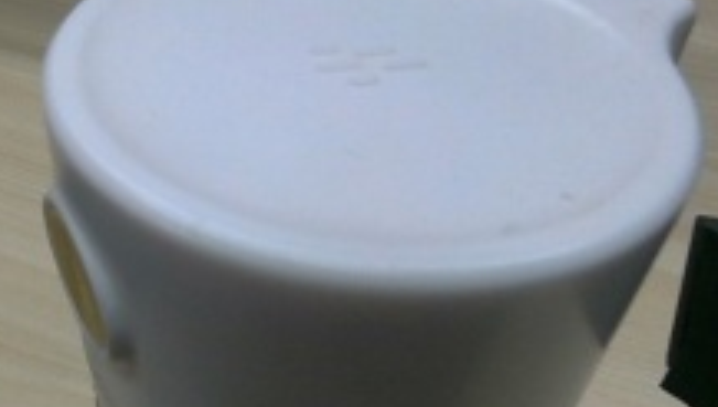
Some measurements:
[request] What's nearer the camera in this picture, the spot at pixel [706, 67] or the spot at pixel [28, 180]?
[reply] the spot at pixel [28, 180]
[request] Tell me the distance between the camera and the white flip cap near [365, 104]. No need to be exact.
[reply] 7 centimetres
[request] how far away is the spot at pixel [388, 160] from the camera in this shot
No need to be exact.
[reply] 6 centimetres
